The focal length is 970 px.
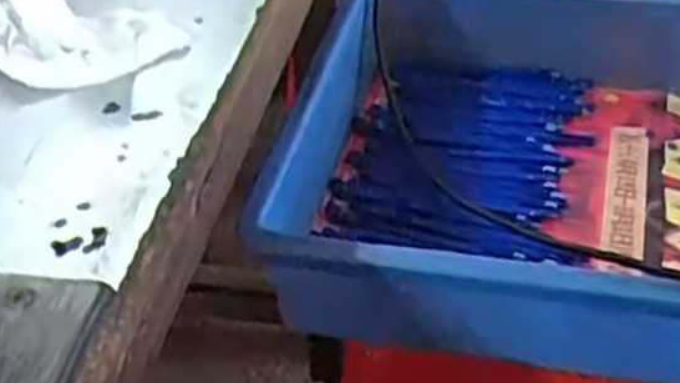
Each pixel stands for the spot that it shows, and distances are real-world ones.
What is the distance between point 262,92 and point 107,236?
16.5cm

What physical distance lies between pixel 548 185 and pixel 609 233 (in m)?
0.05

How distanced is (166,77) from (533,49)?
1.133 ft

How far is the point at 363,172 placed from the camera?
24.28 inches

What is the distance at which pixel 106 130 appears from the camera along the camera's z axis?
0.38 meters

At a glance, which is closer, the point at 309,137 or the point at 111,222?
the point at 111,222

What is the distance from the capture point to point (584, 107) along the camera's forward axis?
0.66 meters

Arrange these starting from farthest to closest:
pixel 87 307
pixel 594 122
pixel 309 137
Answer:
pixel 594 122 > pixel 309 137 > pixel 87 307

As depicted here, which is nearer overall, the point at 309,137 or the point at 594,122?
the point at 309,137

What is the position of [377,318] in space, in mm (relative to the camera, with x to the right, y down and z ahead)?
(19, 63, 487)

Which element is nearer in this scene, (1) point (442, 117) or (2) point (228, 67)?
(2) point (228, 67)

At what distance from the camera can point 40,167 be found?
0.36 m

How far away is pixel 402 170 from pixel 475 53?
139mm

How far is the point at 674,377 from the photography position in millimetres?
465

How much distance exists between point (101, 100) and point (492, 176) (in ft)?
0.93

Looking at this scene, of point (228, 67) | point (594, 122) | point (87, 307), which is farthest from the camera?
point (594, 122)

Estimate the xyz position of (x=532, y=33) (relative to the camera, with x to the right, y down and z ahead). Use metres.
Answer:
(0.135, -0.111, 0.676)

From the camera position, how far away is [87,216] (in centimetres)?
33.6

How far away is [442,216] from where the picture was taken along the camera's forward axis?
0.57 metres

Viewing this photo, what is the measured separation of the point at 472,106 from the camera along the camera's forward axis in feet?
2.17

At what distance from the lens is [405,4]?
701 millimetres

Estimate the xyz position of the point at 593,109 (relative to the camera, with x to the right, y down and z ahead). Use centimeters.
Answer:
(17.4, -5.6, 66.3)

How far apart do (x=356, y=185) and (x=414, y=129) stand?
2.91 inches
